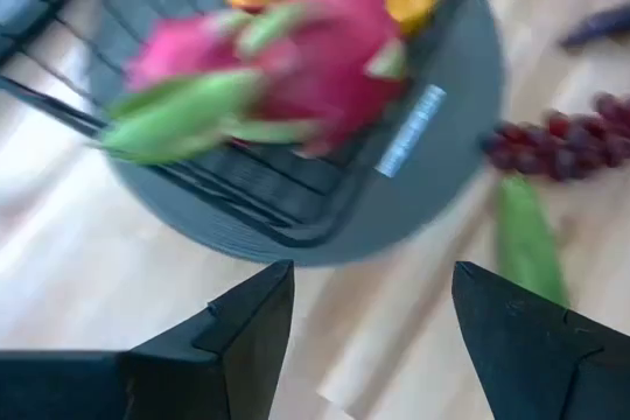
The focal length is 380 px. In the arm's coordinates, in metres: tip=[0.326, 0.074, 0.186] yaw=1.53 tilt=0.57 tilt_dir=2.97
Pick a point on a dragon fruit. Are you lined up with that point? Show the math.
Dragon fruit: pixel (286, 75)
Spot straight below the gripper: (339, 290)
Offset right in the image ~ -0.036 m
Offset up in the image ~ 0.104 m
Image right, in the arm's axes = (cos(yaw), sin(yaw)) = (cos(1.53), sin(1.53)) = (0.041, 0.999)
Image up, in the arm's axes = (-sin(yaw), cos(yaw)) = (-0.999, 0.041)
Move = offset right * image right + offset up * image up = -0.036 * (0.041, 0.999) + 0.104 * (-0.999, 0.041) = (-0.105, -0.032) m
Goal = tip + move = (0.326, 0.074) + (-0.105, -0.032) = (0.221, 0.042) m
Distance to move = sqrt((-0.105)**2 + (-0.032)**2) = 0.110 m
Lined up (within 0.02 m)? 0.110 >= 0.02, so no
